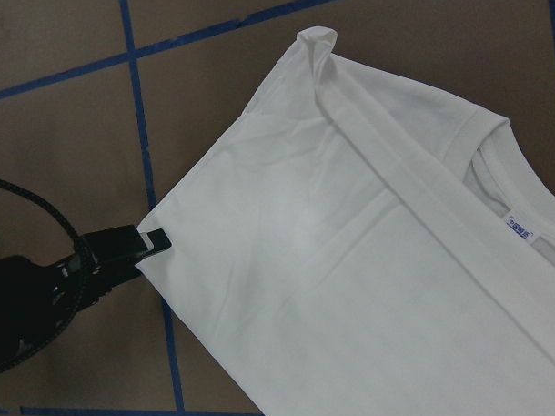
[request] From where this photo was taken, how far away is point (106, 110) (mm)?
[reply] Point (106, 110) has a depth from the camera of 464 mm.
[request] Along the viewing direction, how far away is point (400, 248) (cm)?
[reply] The z-distance from the camera to point (400, 248) is 37.6 cm.
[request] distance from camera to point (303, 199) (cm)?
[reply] From the viewpoint of this photo, point (303, 199) is 39.9 cm away.
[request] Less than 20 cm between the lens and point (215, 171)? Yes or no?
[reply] no
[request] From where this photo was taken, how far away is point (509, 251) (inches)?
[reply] The estimated depth of point (509, 251) from the camera is 13.6 in.
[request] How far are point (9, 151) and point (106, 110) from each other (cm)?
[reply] Measured point to point, point (9, 151) and point (106, 110) are 14.9 cm apart.
